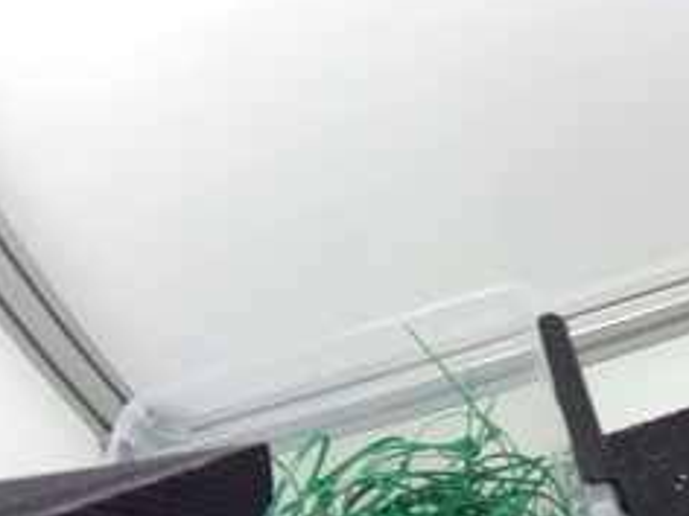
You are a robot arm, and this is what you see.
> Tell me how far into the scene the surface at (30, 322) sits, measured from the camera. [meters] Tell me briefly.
The surface at (30, 322) has a depth from the camera of 0.501 m.
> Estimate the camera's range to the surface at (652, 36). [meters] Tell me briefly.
The range from the camera to the surface at (652, 36) is 0.399 m.
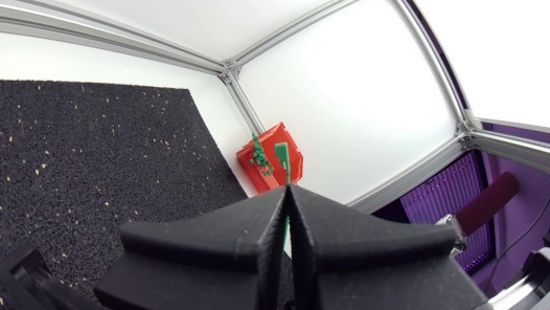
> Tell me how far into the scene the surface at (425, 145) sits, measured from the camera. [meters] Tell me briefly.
The surface at (425, 145) has a depth from the camera of 0.819 m.
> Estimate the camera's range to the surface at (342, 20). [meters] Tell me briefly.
The range from the camera to the surface at (342, 20) is 0.762 m.
